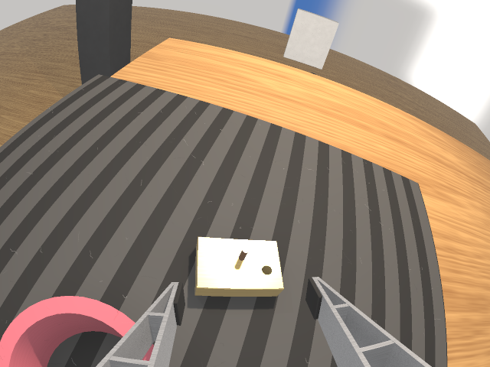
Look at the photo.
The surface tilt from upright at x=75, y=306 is 90 deg.
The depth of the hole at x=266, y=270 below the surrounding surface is 1.2 cm.
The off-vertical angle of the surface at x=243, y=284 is 90 deg.
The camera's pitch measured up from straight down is 45 deg.
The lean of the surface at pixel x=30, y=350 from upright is 0 deg.
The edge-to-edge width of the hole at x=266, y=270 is 0.8 cm.
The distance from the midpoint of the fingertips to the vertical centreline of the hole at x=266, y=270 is 3.9 cm.
